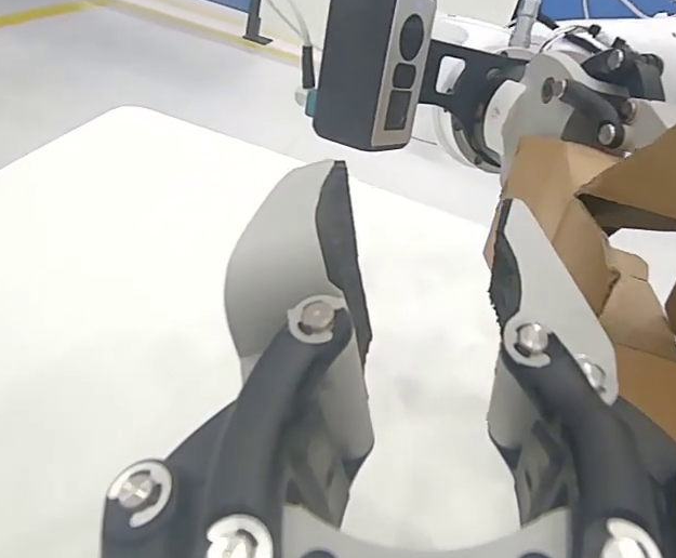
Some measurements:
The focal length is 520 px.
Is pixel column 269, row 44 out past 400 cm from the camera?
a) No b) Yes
a
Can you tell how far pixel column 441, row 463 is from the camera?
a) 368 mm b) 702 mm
a
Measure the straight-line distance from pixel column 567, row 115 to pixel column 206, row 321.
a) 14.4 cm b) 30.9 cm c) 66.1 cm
b
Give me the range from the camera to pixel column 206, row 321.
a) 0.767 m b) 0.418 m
b
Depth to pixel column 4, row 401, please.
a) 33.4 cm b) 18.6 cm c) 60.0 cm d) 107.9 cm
a
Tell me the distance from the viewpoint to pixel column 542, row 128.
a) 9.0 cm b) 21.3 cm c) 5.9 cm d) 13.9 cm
b
